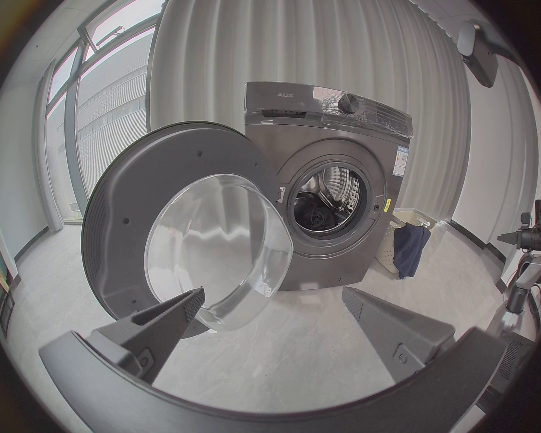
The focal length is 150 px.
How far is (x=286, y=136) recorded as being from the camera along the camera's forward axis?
0.378 metres

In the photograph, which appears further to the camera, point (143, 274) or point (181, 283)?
point (181, 283)

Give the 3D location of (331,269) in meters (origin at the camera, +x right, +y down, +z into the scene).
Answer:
(0.284, 0.246, 0.622)

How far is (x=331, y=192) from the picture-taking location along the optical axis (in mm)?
776

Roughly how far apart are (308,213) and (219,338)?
68.1cm

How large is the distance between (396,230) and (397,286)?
341 millimetres

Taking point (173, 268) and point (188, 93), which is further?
point (188, 93)

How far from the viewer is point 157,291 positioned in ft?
0.526

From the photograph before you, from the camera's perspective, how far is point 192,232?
205mm

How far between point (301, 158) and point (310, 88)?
20.4 centimetres

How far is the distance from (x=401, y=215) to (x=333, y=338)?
926mm

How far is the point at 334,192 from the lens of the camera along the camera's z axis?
78.0cm

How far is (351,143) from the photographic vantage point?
0.389 meters

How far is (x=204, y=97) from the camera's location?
2.232ft

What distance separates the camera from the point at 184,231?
193 millimetres

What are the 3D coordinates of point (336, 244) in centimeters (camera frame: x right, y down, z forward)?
(27.4, 11.9, 56.4)
